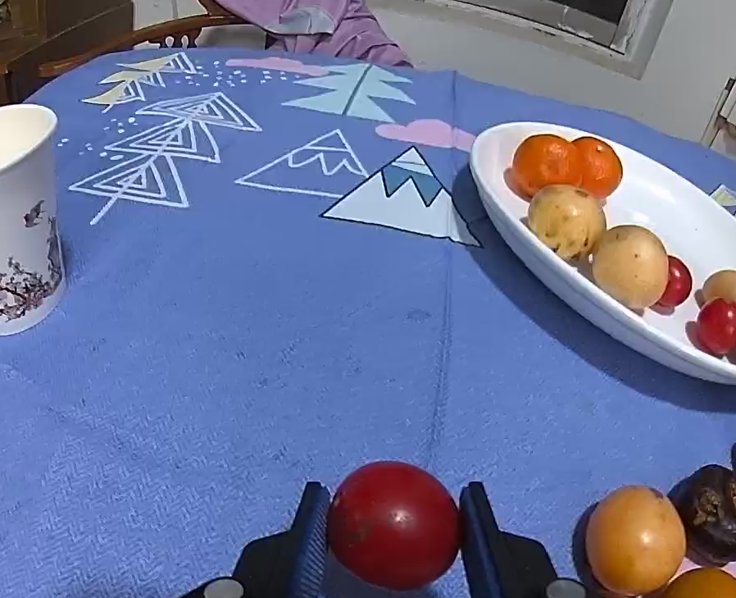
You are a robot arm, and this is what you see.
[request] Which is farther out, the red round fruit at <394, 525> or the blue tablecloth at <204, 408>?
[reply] The blue tablecloth lies farther out.
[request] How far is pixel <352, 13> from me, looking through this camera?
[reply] 894 millimeters, roughly.
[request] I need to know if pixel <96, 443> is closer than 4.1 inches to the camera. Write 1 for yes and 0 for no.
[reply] 0
